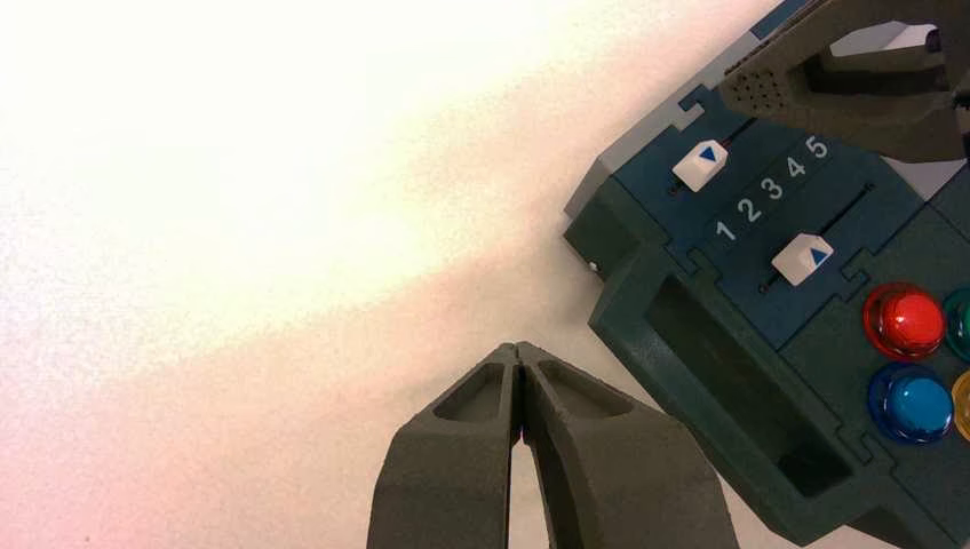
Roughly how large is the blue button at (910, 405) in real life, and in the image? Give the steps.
True span ≈ 3.1 cm
Opposite edges: (908, 443), (913, 365)
Span in pixels = √((913 - 908)² + (443 - 365)²) = 78 px
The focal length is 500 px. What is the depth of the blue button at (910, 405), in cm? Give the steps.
Distance from the camera = focal length × true span / span in pixels = 500 × 3.1 / 78 = 19.9 cm
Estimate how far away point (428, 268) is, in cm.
29.0
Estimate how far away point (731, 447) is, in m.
0.19
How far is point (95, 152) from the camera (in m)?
0.29
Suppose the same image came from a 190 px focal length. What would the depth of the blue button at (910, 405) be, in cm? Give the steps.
Distance from the camera = focal length × true span / span in pixels = 190 × 3.1 / 78 = 7.6 cm
